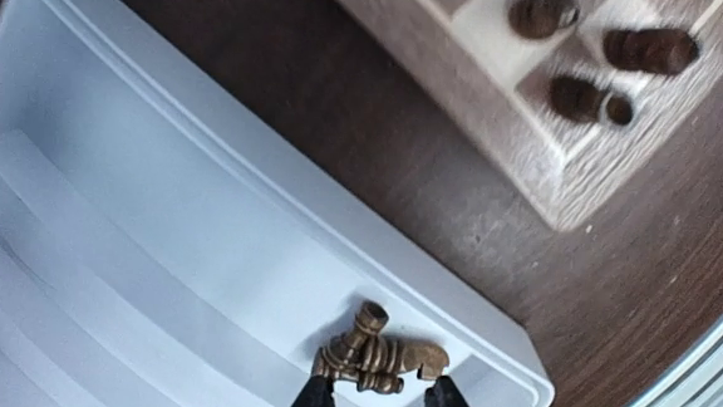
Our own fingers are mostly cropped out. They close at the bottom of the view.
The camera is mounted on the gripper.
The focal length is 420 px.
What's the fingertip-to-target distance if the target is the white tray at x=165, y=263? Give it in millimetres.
129 mm.
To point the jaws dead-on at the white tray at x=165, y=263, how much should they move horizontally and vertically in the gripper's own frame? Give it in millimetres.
99 mm to the left, then 23 mm down.
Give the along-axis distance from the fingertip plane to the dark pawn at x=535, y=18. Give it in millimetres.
56 mm.
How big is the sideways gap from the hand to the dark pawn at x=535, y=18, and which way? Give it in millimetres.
44 mm to the right.
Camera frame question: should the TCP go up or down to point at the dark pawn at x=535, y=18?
Up.
